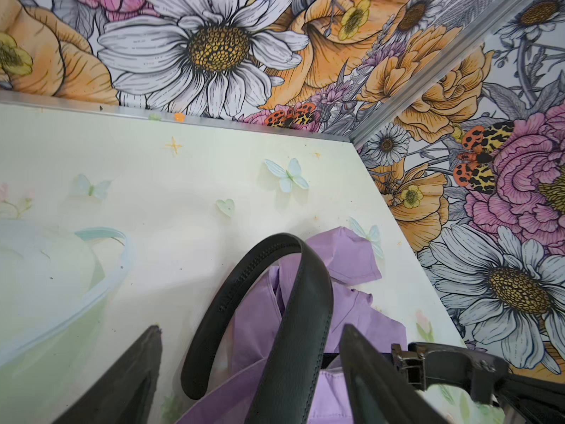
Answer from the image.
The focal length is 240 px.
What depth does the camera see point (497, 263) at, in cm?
64 centimeters.

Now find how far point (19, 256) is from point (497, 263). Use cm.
89 centimeters.

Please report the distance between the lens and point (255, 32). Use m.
0.38 meters.

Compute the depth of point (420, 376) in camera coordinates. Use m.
0.25 meters.

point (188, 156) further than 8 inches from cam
Yes.

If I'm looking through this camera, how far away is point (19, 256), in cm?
22 centimeters.

